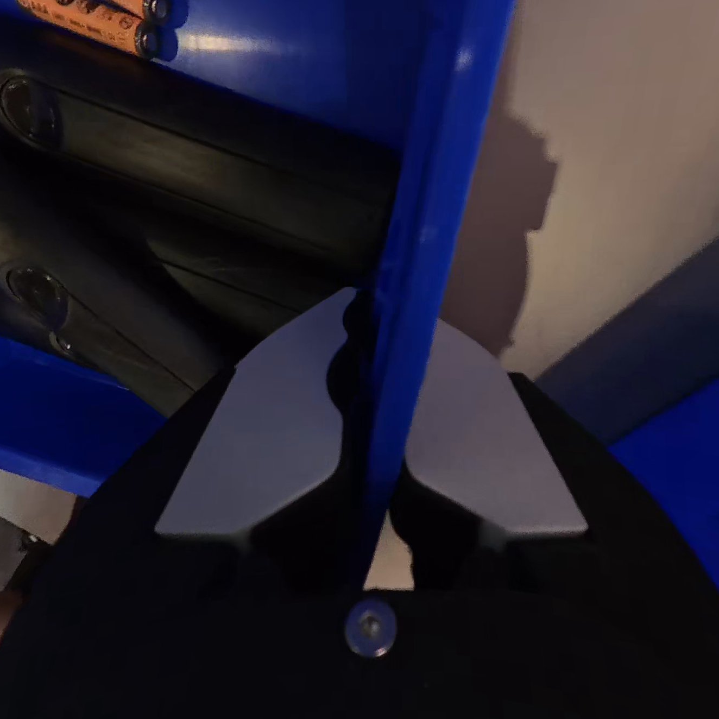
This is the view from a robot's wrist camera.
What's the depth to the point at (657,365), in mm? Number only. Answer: 155
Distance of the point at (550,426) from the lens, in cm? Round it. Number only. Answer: 8
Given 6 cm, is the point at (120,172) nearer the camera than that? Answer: nope
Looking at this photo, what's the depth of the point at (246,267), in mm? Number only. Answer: 150
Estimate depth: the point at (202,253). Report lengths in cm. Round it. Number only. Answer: 15
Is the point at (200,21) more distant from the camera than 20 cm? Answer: nope
